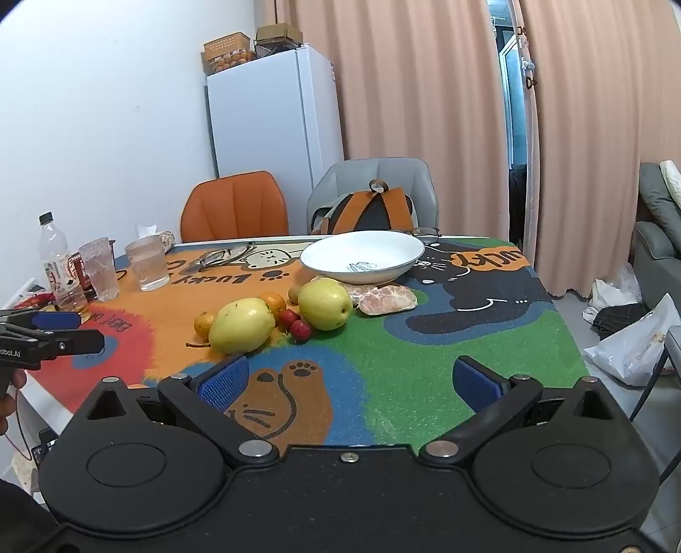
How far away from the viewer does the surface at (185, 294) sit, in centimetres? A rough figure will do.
About 53 cm from the camera.
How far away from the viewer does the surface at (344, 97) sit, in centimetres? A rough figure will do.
About 154 cm from the camera.
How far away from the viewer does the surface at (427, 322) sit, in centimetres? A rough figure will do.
About 38 cm from the camera.
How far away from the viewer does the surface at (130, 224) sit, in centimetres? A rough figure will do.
About 95 cm from the camera.
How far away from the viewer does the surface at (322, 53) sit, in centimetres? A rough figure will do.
About 145 cm from the camera.
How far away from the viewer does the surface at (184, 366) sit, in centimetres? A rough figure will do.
About 33 cm from the camera.
